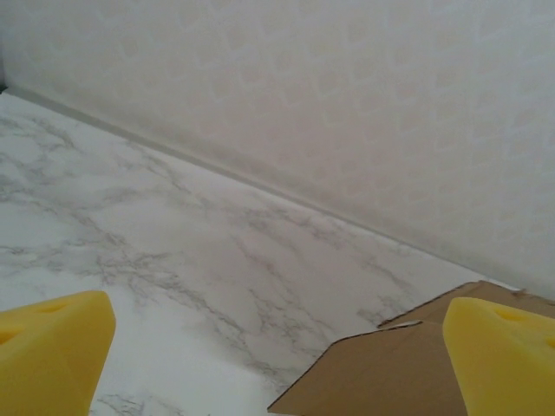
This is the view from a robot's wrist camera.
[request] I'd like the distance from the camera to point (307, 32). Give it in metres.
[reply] roughly 0.405 metres
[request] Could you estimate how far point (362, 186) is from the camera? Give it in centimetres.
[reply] roughly 55.9 centimetres
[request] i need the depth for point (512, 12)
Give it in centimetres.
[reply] roughly 36.7 centimetres
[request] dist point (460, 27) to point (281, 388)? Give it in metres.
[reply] roughly 0.445 metres
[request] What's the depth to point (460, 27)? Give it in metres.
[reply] roughly 0.382 metres
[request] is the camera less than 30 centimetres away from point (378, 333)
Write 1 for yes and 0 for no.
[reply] 1
